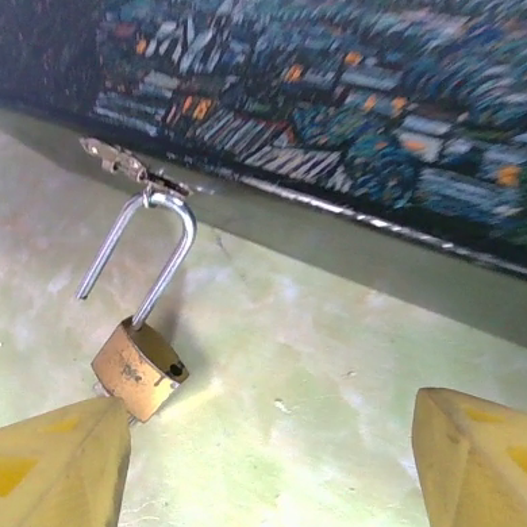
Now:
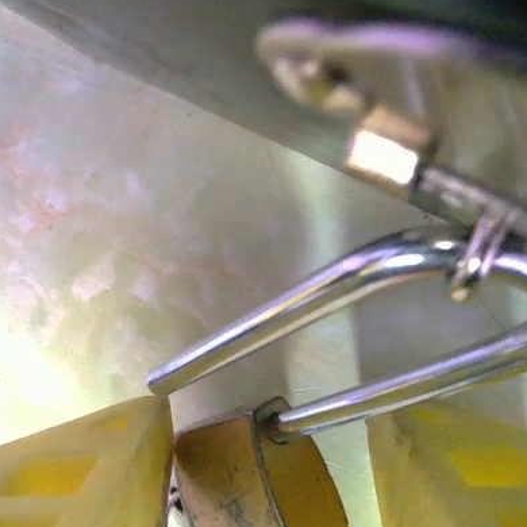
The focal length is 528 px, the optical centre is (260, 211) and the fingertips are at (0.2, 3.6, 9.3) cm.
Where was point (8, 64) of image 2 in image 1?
[20, 176]
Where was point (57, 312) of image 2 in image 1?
[39, 301]
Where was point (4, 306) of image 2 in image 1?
[10, 304]
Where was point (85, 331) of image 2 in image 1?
[53, 308]
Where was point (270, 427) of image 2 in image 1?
[130, 326]
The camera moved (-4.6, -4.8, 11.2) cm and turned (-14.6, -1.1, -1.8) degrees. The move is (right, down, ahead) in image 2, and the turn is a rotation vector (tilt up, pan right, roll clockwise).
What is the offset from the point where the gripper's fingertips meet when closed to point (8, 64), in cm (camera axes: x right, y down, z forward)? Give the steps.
In image 1: (20, 176)
Lens distortion: small, but the shift is too small to rely on once the turn is undone
Estimated depth: about 14.8 cm
Right of the camera = (x - centre x) * depth / focal length = (8 - 260) * 14.8 / 528 = -7.1 cm
Down from the camera = (y - centre y) * depth / focal length = (64 - 211) * 14.8 / 528 = -4.1 cm
Offset = (right, down, depth) - fingertips = (-7.1, -4.1, 14.8) - (0.2, 3.6, 9.3) = (-7.3, -7.7, 5.5) cm
Would the fingertips close on that exact spot? no
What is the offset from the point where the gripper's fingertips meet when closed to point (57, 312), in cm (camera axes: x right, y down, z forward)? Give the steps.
In image 1: (39, 301)
Lens distortion: small
Without the rotation = (39, 301) rotated by (14.6, 1.1, 1.8) degrees = (52, 159)
Disparity in y = 159 - 312 = -153 px
Pixels from centre = 159 - 211 = -52 px
Depth = (focal length * move down - pixels from centre * move ahead) / disparity = (528 * (-4.8) - (-52) * 11.2) / (-153) = (-2534.4 - (-582.4)) / (-153) = -1952 / (-153) = 12.8 cm
Right of the camera = (x - centre x) * depth / focal length = (57 - 260) * 12.8 / 528 = -4.9 cm
Down from the camera = (y - centre y) * depth / focal length = (312 - 211) * 12.8 / 528 = 2.4 cm
Offset = (right, down, depth) - fingertips = (-4.9, 2.4, 12.8) - (0.2, 3.6, 9.3) = (-5.1, -1.2, 3.5) cm
Would the fingertips close on that exact spot? no
